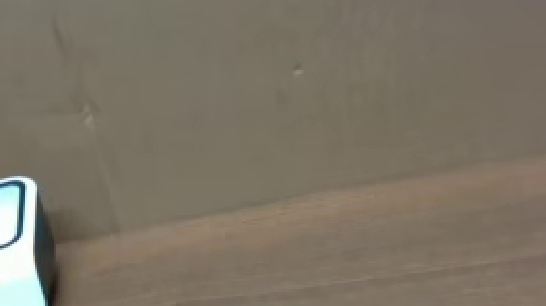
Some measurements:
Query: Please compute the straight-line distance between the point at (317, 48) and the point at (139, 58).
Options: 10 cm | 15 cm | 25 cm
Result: 15 cm
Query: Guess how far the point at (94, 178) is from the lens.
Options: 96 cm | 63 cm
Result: 63 cm
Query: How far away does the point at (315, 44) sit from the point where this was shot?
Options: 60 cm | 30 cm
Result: 60 cm
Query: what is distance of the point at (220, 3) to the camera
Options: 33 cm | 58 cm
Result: 58 cm
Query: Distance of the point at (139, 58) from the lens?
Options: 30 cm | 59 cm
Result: 59 cm
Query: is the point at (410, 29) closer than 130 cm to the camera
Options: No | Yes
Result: Yes
